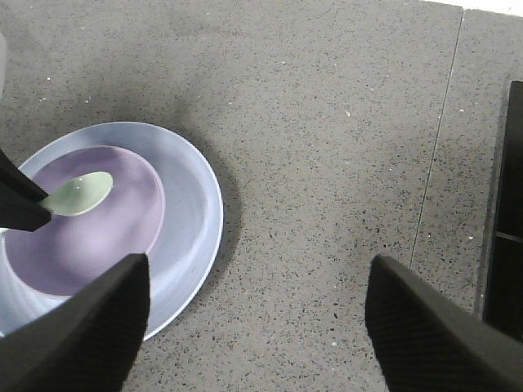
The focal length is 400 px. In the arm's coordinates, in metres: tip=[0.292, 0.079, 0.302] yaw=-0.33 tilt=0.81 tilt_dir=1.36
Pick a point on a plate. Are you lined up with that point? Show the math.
Plate: at (182, 256)
Where the gripper would land if lowered straight down: (288, 340)
Error right in the image ~ -0.092 m
Error up in the image ~ 0.068 m
Image right, in the arm's axes = (cos(yaw), sin(yaw)) = (cos(-0.33), sin(-0.33)) = (0.946, -0.324)
Image up, in the arm's axes = (-sin(yaw), cos(yaw)) = (0.324, 0.946)
Move = error right * image right + error up * image up = -0.092 * (0.946, -0.324) + 0.068 * (0.324, 0.946) = (-0.065, 0.094) m
New position = tip + move = (0.292, 0.079) + (-0.065, 0.094) = (0.227, 0.173) m
Length of the move = sqrt((-0.065)**2 + 0.094**2) = 0.114 m
Lined up (within 0.02 m)? 0.114 >= 0.02, so no
